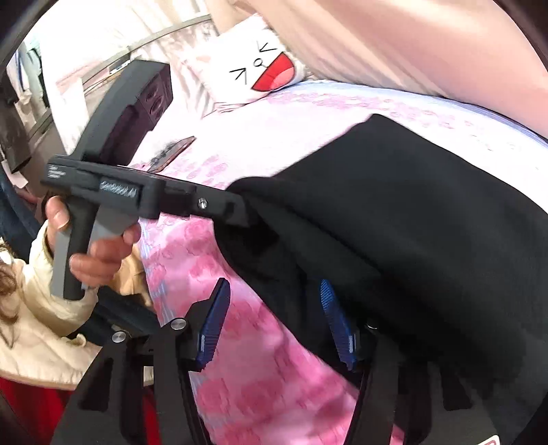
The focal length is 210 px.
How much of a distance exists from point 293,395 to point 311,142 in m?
0.321

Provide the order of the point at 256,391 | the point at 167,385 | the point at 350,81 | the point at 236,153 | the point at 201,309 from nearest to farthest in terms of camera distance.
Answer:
the point at 167,385 → the point at 201,309 → the point at 256,391 → the point at 236,153 → the point at 350,81

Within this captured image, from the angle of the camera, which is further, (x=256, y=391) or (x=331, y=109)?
(x=331, y=109)

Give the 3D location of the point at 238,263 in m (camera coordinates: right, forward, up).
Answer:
(-0.027, 0.156, -0.024)

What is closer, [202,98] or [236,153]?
[236,153]

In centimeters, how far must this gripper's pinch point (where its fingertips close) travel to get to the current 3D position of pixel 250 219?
4.8

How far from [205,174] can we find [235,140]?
0.119 meters

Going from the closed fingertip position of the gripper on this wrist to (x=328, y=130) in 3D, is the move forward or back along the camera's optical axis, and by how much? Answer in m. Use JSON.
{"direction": "forward", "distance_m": 0.194}

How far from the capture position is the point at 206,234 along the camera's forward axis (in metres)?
0.212

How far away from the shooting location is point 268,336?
138 millimetres

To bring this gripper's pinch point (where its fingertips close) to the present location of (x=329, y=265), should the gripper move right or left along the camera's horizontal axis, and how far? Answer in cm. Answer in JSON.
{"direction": "right", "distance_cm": 2.8}

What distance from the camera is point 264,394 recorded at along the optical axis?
0.111 metres

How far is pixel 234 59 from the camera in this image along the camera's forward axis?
518mm

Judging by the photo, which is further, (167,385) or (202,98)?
(202,98)

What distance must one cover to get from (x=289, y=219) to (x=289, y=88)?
69.0cm

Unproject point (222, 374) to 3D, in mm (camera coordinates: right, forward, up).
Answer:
(-39, 128, -107)

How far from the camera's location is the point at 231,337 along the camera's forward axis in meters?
0.146

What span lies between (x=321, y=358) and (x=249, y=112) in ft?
2.007

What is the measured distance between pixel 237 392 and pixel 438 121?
0.463m

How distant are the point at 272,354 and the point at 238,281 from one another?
0.066m

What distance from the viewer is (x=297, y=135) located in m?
0.342

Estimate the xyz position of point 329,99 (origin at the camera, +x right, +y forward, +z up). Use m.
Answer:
(0.136, 0.436, 0.322)

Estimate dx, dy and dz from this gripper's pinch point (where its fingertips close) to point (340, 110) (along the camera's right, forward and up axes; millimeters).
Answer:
(134, 242, 284)

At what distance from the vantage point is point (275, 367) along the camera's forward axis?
4.84 inches

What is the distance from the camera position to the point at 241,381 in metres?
0.122

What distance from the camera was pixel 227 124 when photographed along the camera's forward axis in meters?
0.528

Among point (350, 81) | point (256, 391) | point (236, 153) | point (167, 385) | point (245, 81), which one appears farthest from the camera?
point (245, 81)
